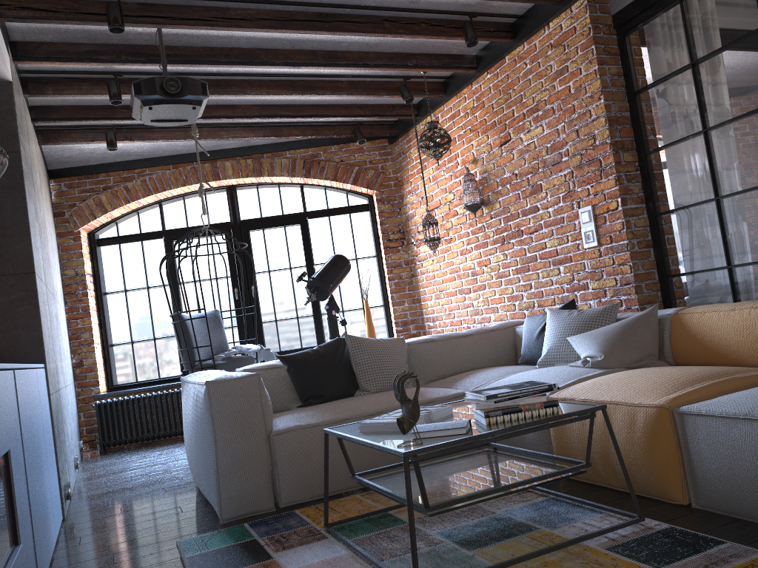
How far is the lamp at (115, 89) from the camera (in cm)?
442.5
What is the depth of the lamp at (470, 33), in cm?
433.4
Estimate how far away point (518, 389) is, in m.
2.262
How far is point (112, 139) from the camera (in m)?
5.359
